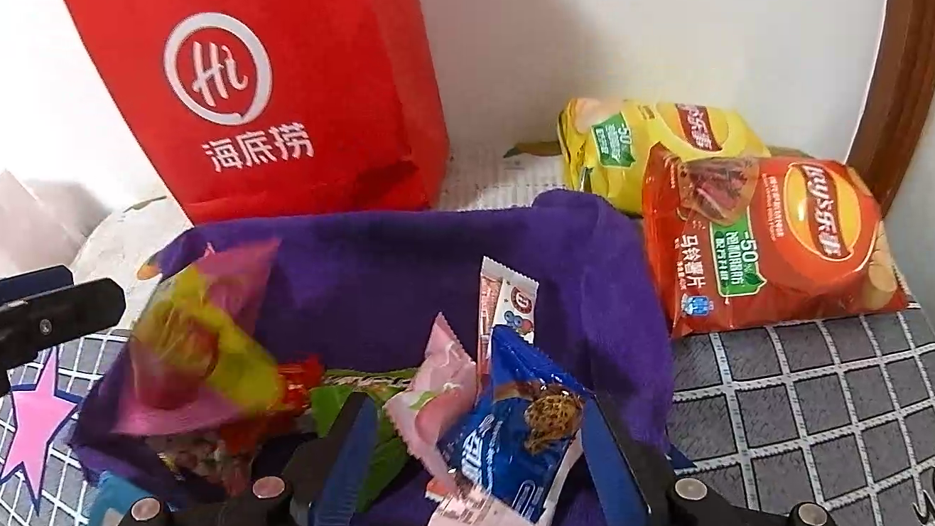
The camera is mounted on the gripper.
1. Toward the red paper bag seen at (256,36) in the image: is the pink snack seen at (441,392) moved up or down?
up
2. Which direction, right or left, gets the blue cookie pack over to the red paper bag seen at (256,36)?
left
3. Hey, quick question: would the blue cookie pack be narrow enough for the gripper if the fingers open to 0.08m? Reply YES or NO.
YES.
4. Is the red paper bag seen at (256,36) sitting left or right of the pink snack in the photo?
left
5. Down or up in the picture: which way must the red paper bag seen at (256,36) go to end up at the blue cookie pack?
down
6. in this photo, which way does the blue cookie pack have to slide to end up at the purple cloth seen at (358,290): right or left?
left
